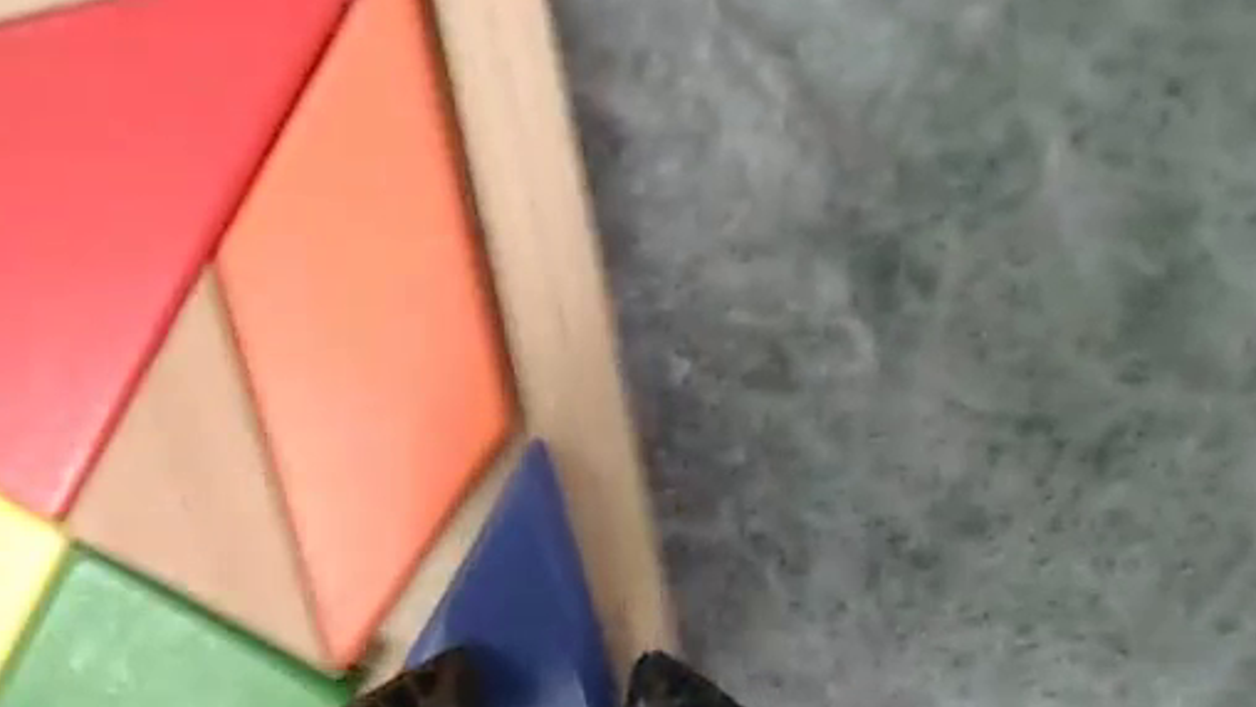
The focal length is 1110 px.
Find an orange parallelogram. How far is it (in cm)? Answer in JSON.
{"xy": [359, 315], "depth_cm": 11.2}
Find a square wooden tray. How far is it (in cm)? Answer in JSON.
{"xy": [550, 290], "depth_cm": 11.3}
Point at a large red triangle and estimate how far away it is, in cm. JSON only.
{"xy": [25, 191], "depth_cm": 10.9}
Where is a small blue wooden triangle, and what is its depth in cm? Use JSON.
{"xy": [530, 582], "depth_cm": 11.8}
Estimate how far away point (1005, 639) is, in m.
0.130
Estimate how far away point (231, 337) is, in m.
0.113
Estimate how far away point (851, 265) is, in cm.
11.7
